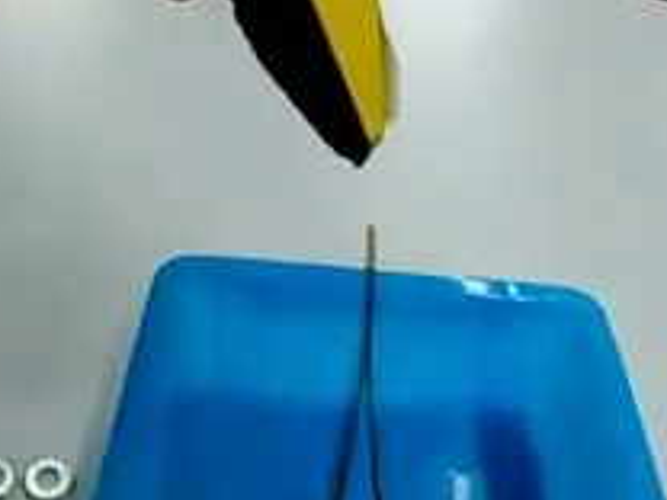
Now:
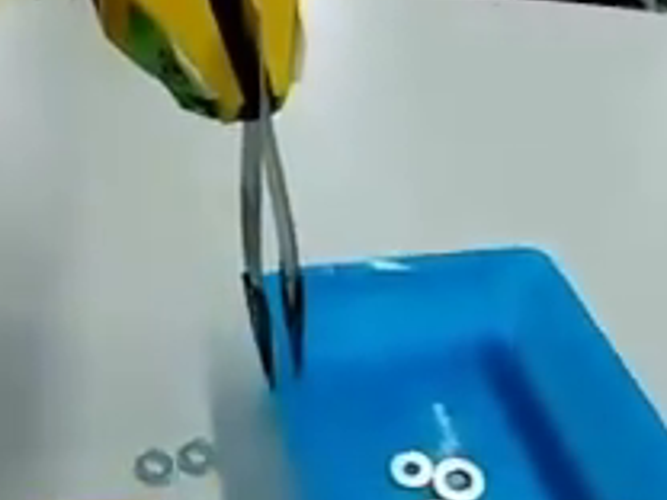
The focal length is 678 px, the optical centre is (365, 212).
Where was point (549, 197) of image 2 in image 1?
[645, 226]
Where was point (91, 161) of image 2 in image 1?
[100, 98]
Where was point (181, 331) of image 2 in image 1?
[108, 313]
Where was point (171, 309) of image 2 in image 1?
[109, 283]
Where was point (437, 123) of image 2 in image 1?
[527, 115]
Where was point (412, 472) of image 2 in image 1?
out of view
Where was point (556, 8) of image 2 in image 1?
out of view
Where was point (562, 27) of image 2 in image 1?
out of view
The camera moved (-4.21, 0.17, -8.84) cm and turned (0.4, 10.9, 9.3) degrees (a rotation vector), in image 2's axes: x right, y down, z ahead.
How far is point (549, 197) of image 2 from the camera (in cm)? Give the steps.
In image 1: (645, 226)
Lens distortion: too large to triangulate
Depth ≈ 42.5 cm
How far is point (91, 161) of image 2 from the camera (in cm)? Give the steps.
In image 1: (100, 98)
Lens distortion: too large to triangulate
Depth ≈ 40.0 cm
